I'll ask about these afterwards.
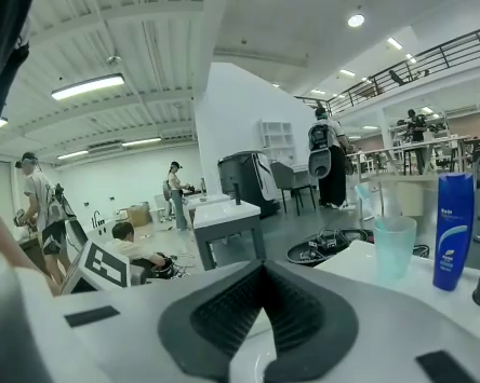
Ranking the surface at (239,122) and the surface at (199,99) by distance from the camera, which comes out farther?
surface at (239,122)
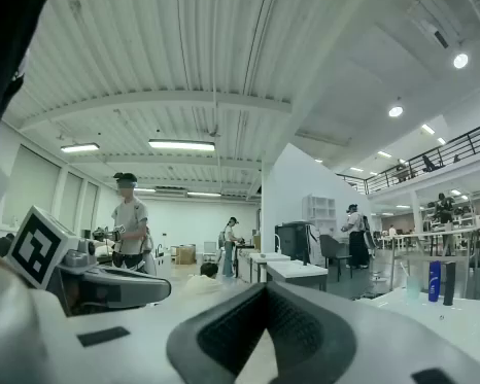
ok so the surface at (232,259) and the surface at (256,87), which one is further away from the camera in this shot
surface at (232,259)
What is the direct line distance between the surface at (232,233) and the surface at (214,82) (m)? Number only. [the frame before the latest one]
3.07
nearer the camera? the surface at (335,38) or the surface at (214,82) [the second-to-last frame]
surface at (214,82)
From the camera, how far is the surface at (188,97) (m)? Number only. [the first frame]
2.65
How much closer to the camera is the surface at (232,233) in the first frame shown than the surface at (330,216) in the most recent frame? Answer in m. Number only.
2.65
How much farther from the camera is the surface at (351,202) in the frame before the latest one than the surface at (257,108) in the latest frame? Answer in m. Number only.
0.35
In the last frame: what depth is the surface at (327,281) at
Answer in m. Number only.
2.00
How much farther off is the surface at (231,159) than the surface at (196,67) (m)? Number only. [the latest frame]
1.98
